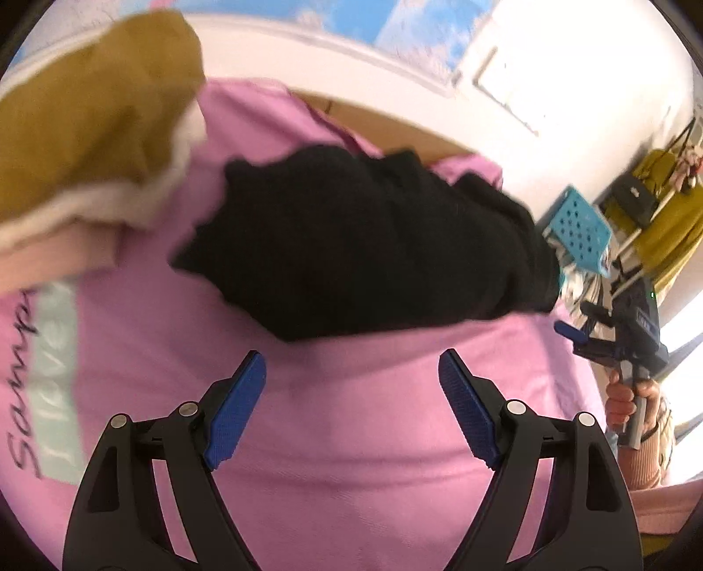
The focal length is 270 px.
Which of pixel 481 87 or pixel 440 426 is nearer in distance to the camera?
pixel 440 426

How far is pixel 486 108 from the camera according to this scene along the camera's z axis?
0.361 metres

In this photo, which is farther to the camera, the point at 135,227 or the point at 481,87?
the point at 481,87

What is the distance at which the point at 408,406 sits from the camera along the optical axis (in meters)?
0.160

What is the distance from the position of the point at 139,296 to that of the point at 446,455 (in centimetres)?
21.7

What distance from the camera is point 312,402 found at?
0.138m

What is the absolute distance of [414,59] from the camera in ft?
0.911

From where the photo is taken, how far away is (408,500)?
11.9 cm

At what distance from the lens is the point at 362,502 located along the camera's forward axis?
0.111 metres

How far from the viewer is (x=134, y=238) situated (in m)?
0.144

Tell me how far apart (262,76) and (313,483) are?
402 millimetres

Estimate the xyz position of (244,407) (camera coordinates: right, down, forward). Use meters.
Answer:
(-0.038, 0.044, 0.083)

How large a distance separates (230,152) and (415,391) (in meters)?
0.281

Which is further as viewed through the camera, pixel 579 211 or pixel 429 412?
pixel 579 211

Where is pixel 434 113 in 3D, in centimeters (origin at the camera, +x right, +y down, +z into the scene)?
(13.2, -27.2, 36.1)

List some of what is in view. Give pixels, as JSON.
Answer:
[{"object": "black soft-knit garment", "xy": [374, 245]}]

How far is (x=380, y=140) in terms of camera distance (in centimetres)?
38.1

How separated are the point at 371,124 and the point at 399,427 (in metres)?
0.385
